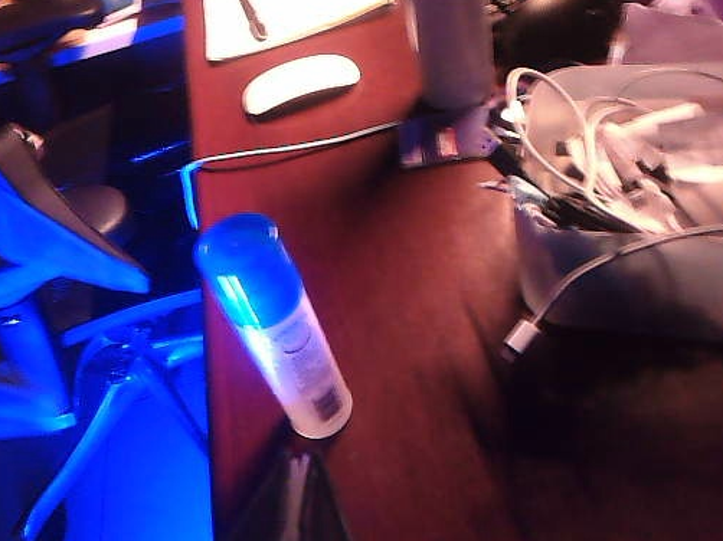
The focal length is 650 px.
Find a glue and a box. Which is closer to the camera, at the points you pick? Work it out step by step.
Glue: at (275, 325), depth ≈ 30.1 cm
Box: at (654, 223), depth ≈ 34.6 cm
Depths: 30.1 < 34.6
Answer: glue
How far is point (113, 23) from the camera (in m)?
1.222
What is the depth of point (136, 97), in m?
1.242
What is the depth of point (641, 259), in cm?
33.4
